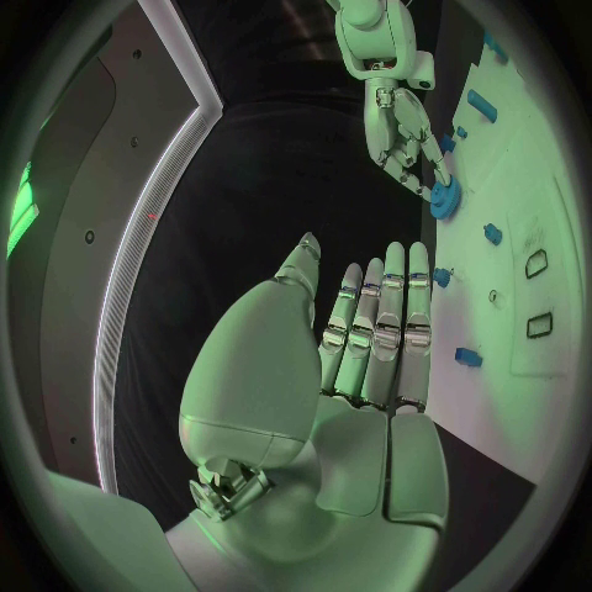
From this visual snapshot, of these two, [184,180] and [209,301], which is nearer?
[209,301]

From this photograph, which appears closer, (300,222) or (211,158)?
(300,222)

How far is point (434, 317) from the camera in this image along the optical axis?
0.200m

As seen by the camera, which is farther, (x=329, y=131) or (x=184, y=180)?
(x=184, y=180)

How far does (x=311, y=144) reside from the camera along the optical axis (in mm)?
718

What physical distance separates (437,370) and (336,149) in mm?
831

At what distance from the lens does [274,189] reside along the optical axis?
0.696 meters

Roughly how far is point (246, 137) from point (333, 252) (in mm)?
864

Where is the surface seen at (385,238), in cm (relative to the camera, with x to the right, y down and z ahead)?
(31.4, -16.9, 54.4)

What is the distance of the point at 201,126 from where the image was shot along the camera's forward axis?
912 mm

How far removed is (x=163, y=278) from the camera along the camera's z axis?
0.722 metres

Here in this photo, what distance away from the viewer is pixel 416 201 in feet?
1.838

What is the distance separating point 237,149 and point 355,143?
0.687 meters

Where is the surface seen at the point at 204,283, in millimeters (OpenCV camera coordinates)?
(-417, -47, 661)

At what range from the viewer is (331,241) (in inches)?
23.23

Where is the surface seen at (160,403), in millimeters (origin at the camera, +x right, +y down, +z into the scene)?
(-655, 409, 564)

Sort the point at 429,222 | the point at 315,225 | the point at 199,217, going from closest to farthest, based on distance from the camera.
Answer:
the point at 429,222
the point at 315,225
the point at 199,217

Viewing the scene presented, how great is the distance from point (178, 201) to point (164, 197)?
165 millimetres

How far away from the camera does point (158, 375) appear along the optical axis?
1.969 ft

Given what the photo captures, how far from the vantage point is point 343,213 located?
0.602 m

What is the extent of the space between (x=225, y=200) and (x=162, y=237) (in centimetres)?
48.3

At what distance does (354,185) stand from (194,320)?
82.1 cm

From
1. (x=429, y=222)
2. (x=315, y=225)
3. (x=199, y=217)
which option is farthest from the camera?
(x=199, y=217)
